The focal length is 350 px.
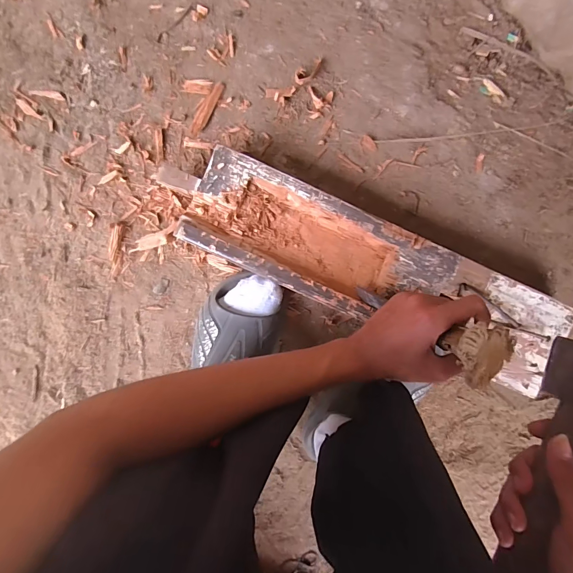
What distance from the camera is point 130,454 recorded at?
0.25 m

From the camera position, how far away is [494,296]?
45.3 cm

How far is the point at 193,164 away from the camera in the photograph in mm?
516

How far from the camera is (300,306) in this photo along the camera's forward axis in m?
0.53

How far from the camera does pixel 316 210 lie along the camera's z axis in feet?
1.52

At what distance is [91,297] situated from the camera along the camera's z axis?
0.55 m

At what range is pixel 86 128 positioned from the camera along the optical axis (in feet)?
1.67

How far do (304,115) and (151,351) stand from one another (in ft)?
1.38

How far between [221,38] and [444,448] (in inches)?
27.35

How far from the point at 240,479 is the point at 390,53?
54.5 cm

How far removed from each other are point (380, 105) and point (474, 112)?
5.53 inches

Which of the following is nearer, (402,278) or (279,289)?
(402,278)

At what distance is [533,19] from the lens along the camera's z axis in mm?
448

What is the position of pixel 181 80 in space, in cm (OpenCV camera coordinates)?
(-14.5, -28.8, 49.4)

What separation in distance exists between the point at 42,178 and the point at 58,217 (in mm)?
58

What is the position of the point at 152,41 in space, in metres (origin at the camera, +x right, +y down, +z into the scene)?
(-0.180, -0.334, 0.483)

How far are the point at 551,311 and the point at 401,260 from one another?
0.22 metres

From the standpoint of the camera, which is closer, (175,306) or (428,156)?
(428,156)

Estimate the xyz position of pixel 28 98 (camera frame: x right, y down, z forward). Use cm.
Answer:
(-35.4, -26.0, 50.7)

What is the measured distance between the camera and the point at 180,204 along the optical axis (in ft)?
1.68
